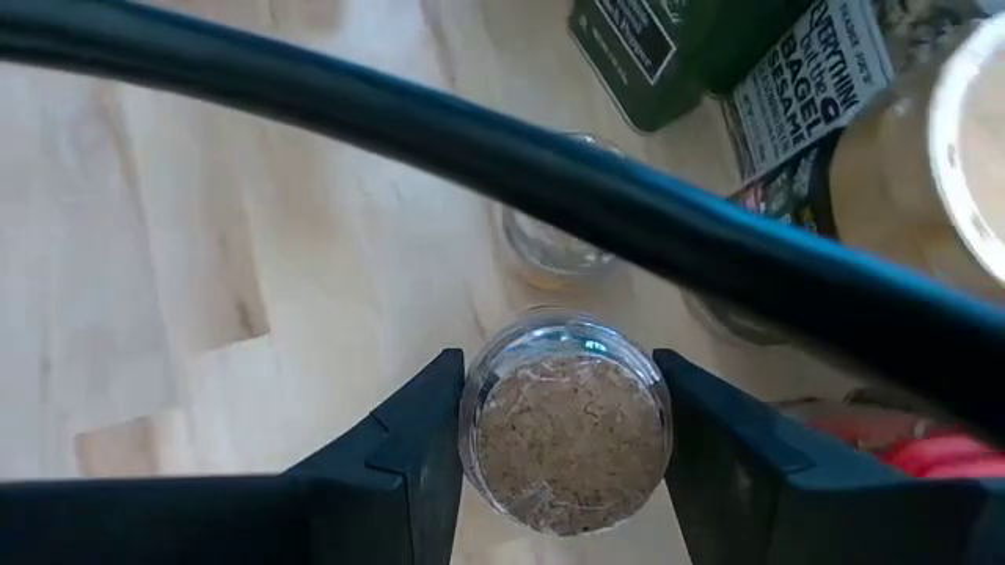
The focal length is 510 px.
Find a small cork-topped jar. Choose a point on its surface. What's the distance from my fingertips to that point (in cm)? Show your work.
Where the fingertips would meet: pixel (560, 372), depth ≈ 10.9 cm
Small cork-topped jar: pixel (567, 397), depth ≈ 8.4 cm
Ahead = object depth − fingertip depth = 8.4 − 10.9 = -2.5 cm
Right of the fingertips ≈ -0.1 cm
Down from the fingertips ≈ 0.0 cm
Distance = √(ahead² + right² + down²) = √((-2.5)² + (-0.1)² + 0.0²) = 2.5 cm
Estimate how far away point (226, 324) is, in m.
0.224
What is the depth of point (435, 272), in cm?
23.3
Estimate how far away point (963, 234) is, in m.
0.083
